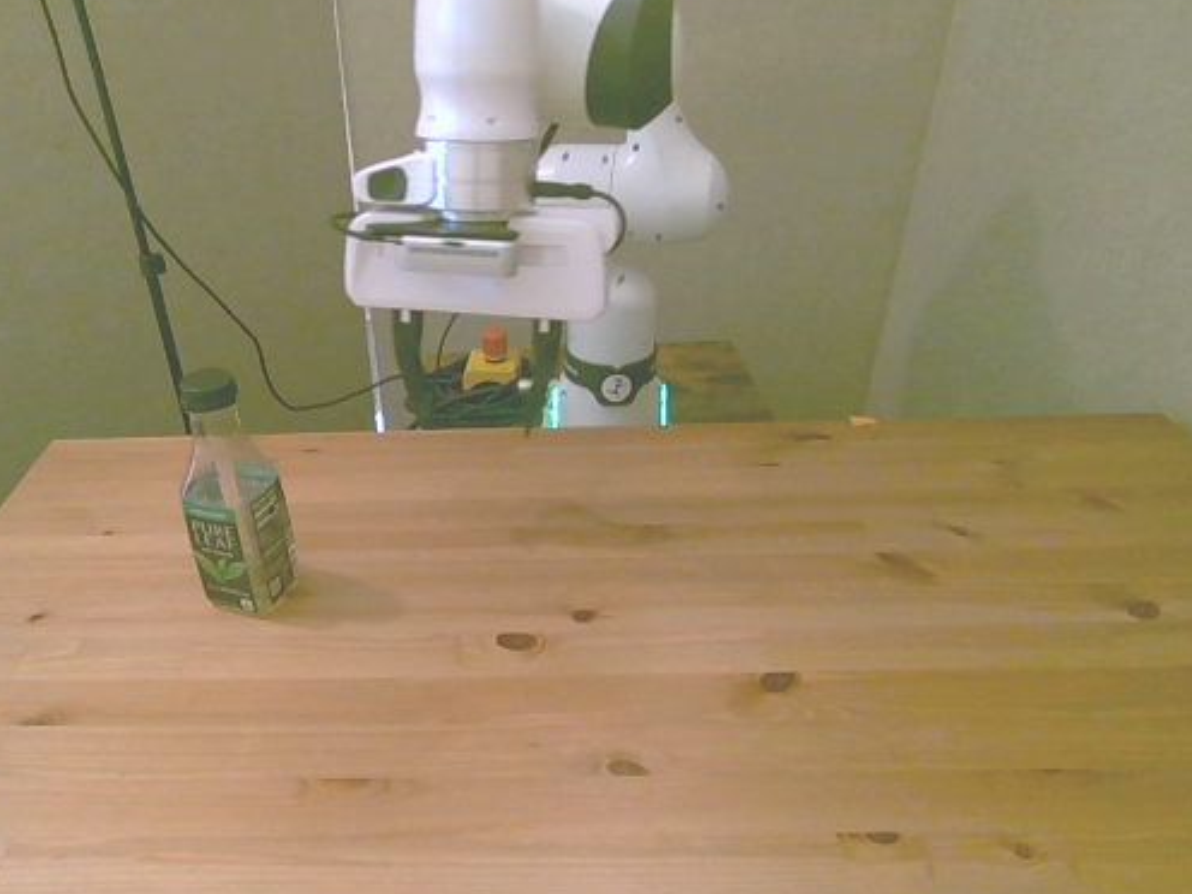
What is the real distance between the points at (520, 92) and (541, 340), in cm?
17.3
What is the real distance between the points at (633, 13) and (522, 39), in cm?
9.3
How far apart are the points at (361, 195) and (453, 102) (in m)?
0.095
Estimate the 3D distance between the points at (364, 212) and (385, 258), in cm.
3.7
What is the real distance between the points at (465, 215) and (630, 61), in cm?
15.4
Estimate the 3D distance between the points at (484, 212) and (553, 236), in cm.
5.4
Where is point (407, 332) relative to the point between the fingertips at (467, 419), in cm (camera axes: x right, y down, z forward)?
-4.7, -6.5, -3.2
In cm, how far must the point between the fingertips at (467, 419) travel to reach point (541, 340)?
9.6
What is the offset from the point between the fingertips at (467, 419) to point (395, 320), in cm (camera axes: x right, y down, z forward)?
-5.6, -7.4, -3.4
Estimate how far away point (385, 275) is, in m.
0.718
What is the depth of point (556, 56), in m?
0.675
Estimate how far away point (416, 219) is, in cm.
68.5
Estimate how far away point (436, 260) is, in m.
0.704
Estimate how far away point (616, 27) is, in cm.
65.8
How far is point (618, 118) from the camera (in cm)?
69.3
